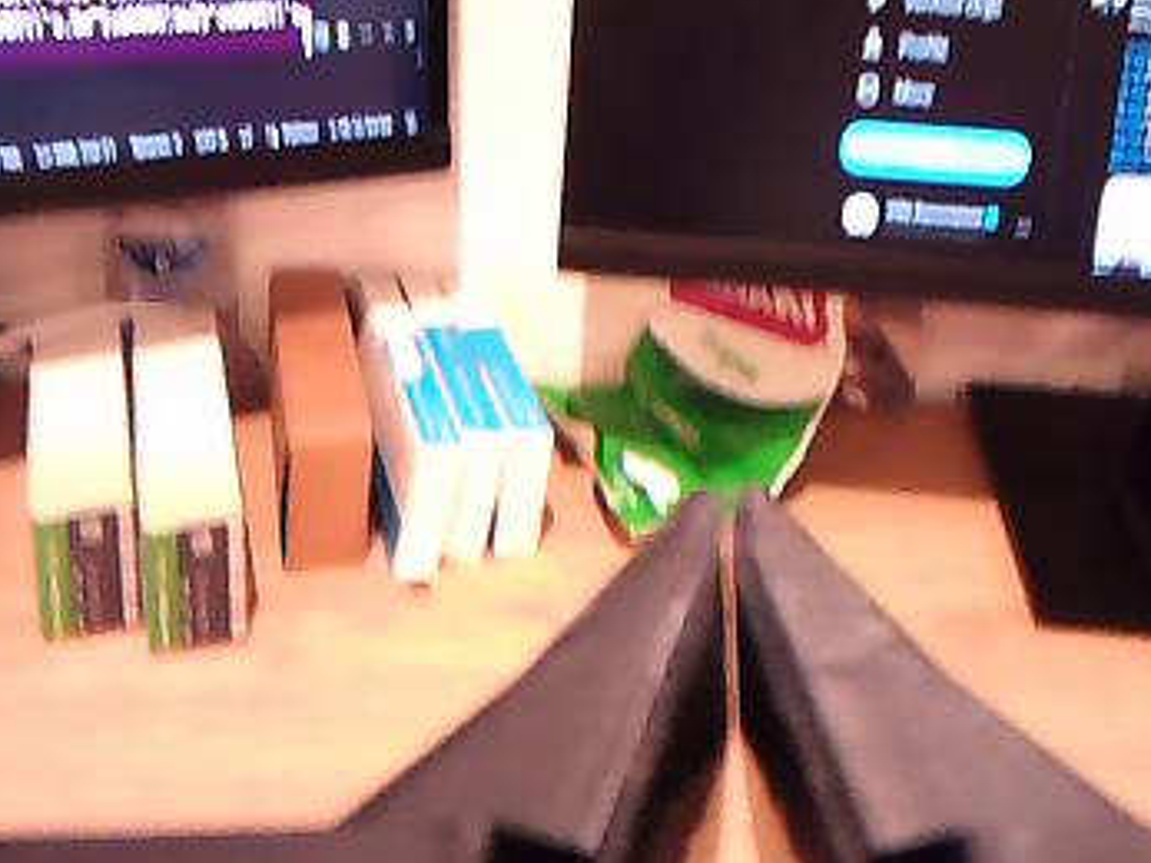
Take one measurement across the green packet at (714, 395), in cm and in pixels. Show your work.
True size ≈ 11.3 cm
Edge pixels: (595, 466), (841, 321)
Size in pixels = √((841 - 595)² + (466 - 321)²) = 286 px
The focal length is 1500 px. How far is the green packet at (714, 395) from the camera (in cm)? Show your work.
Depth = focal length × true size / size in pixels = 1500 × 11.3 / 286 = 59.3 cm
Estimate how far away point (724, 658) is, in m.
0.115
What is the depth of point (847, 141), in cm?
52.2
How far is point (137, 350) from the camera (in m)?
0.582
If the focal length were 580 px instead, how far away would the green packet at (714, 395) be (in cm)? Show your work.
Depth = focal length × true size / size in pixels = 580 × 11.3 / 286 = 22.9 cm
